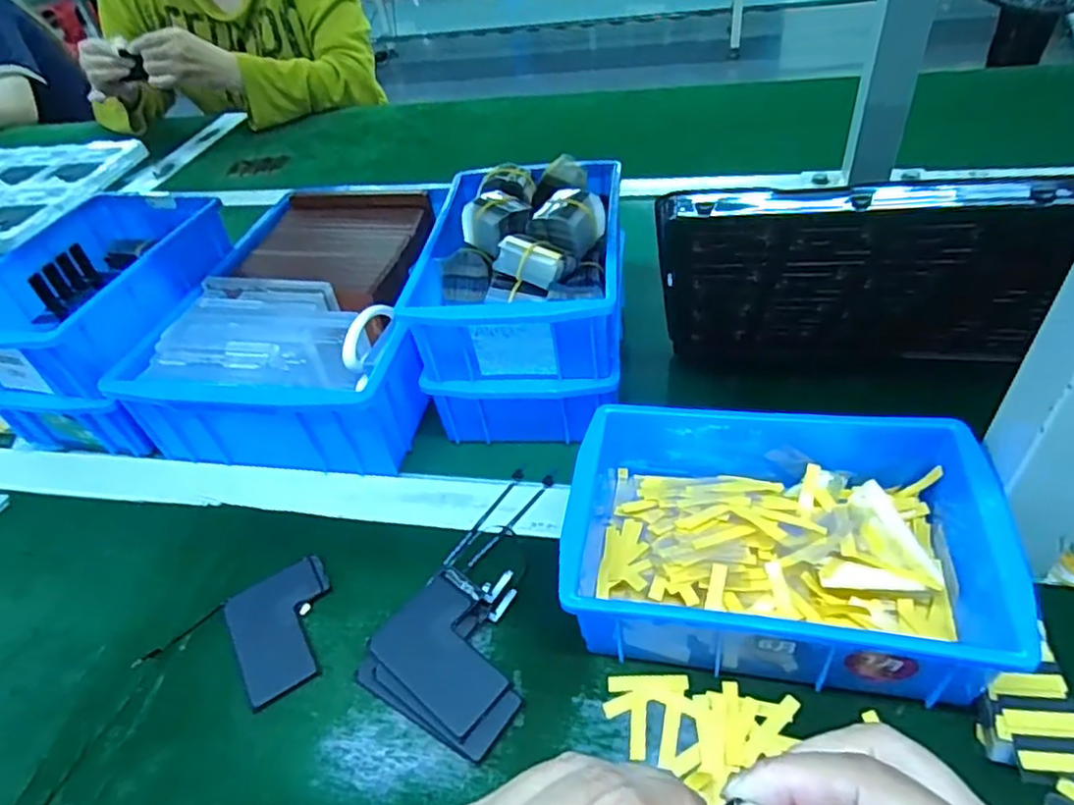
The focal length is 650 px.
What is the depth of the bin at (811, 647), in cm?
35.0
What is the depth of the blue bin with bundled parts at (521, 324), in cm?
46.0
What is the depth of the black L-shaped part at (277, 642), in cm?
37.5
